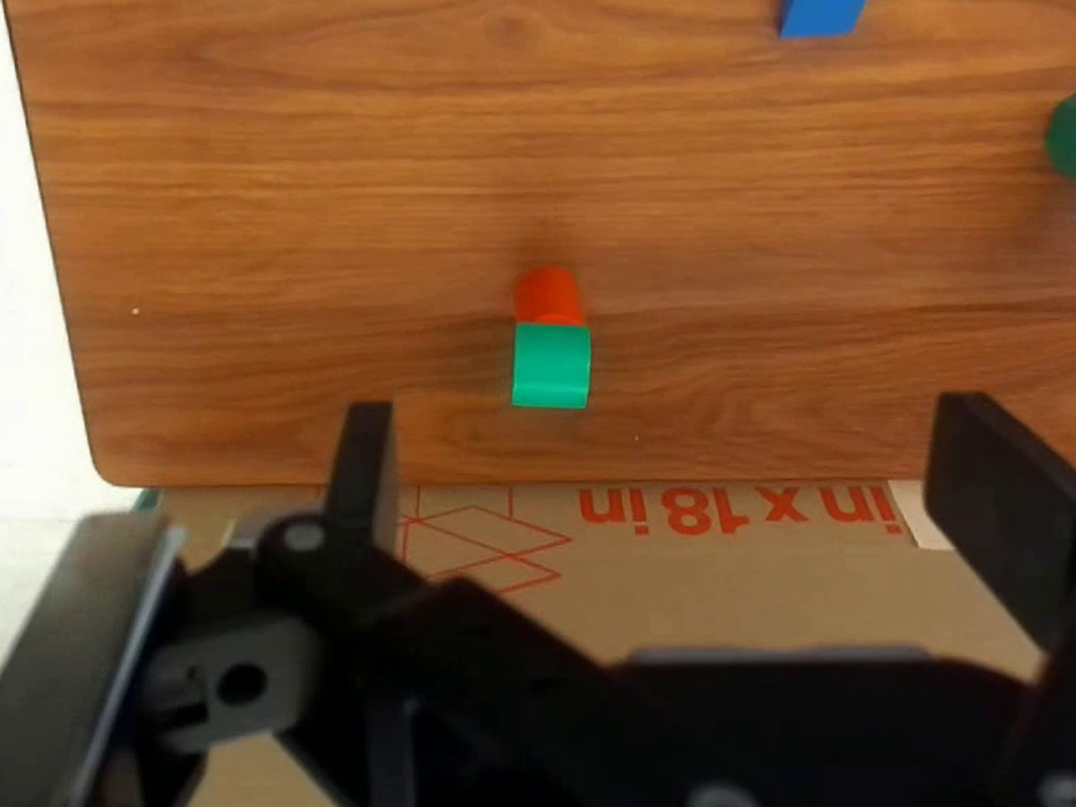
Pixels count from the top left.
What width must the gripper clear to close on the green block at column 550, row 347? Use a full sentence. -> The breadth of the green block at column 550, row 347 is about 29 millimeters.
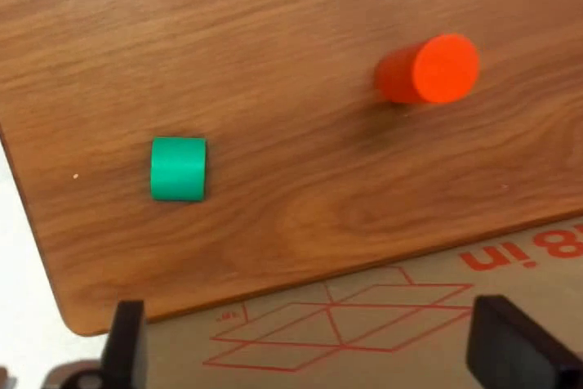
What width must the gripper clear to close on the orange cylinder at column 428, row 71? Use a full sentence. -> The breadth of the orange cylinder at column 428, row 71 is about 27 millimeters.
